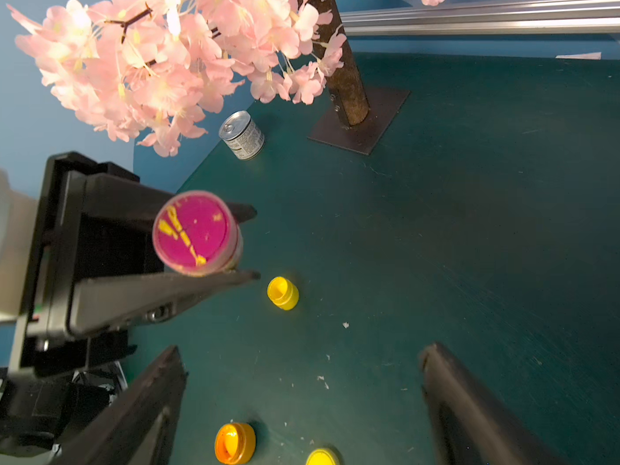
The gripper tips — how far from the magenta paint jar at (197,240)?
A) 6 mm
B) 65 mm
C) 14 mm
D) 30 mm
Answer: B
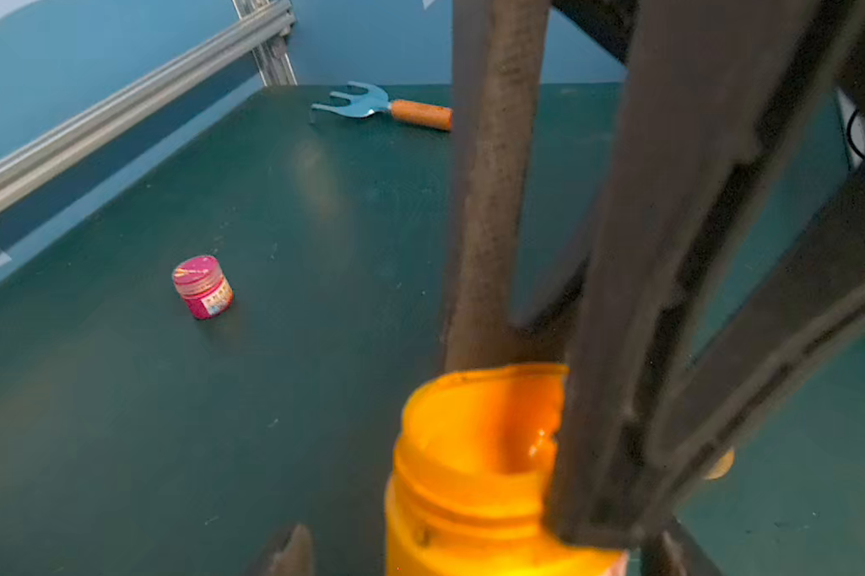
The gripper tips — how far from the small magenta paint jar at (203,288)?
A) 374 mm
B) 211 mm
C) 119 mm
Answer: A
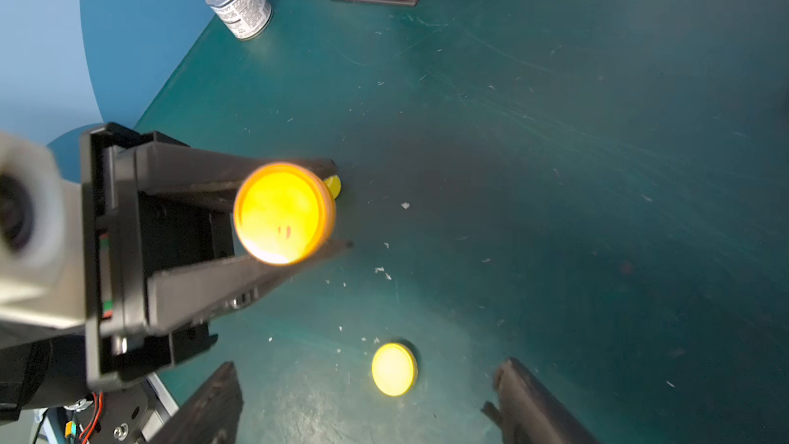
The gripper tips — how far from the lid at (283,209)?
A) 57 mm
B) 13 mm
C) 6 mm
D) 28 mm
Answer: A
